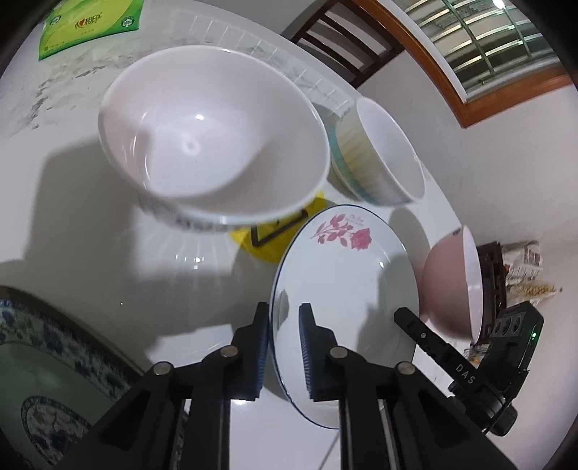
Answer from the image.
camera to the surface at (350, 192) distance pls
21.6 cm

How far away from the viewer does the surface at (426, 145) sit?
89.8 cm

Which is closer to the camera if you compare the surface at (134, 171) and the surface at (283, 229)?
the surface at (134, 171)

